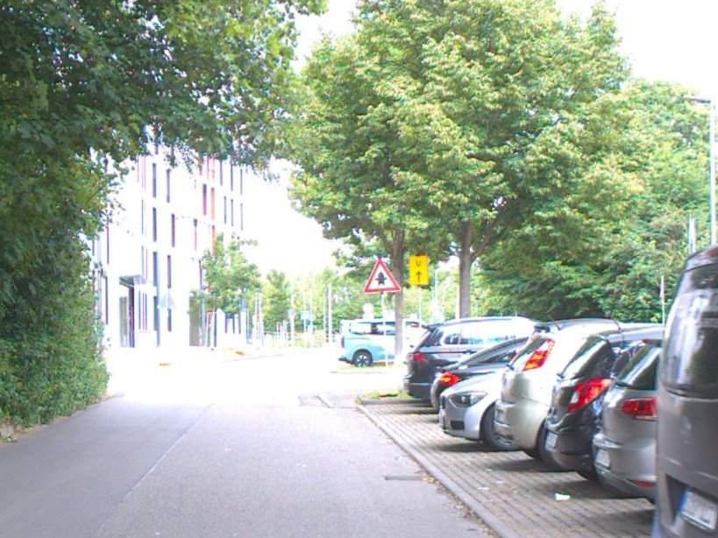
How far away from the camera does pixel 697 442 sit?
6196mm

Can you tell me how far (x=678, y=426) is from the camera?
6.46 meters

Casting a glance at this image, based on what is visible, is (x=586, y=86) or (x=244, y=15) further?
(x=586, y=86)

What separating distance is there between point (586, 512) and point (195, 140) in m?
8.78

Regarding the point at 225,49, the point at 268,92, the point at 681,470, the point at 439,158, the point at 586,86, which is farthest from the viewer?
the point at 586,86

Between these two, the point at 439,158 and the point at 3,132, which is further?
the point at 439,158

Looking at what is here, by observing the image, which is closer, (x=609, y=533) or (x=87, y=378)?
(x=609, y=533)

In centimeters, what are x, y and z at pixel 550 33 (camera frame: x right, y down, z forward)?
(394, -463, 2979)

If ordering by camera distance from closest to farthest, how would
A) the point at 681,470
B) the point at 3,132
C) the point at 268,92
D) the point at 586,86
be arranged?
the point at 681,470
the point at 3,132
the point at 268,92
the point at 586,86

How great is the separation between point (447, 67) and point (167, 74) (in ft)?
34.7

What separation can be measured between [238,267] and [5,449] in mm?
56484

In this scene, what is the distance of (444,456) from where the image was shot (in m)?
17.1

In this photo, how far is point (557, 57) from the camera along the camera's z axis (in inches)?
1194

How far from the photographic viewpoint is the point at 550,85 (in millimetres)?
29380

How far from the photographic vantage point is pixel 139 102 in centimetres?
1833

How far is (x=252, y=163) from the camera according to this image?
61.8 ft

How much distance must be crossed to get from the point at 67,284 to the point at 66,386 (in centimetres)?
159

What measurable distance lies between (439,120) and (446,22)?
9.97ft

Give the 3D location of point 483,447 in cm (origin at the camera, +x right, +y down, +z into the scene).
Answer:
(159, 218, 1815)

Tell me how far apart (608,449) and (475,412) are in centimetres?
674

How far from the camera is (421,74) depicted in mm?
32071

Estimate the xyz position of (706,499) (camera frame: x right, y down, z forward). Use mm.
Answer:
(1518, 961, 6257)

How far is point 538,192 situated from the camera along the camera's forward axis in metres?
30.2
